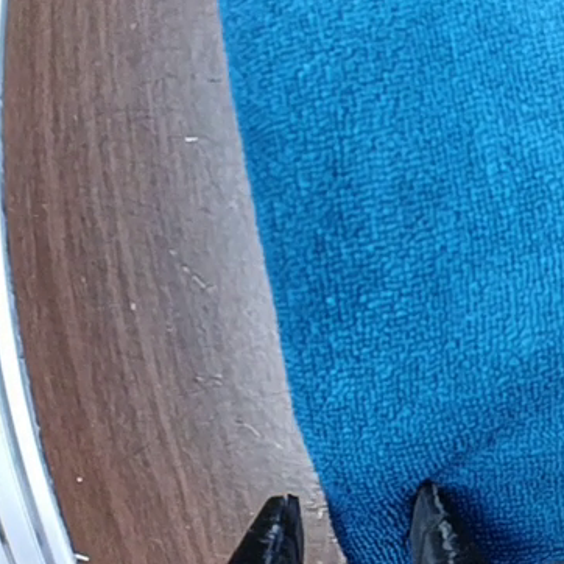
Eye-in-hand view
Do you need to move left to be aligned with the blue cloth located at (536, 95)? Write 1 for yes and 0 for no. 0
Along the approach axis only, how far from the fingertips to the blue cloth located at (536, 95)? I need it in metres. 0.030 metres
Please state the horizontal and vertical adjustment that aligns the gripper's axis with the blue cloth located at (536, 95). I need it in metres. 0.032 metres to the right, 0.074 metres up
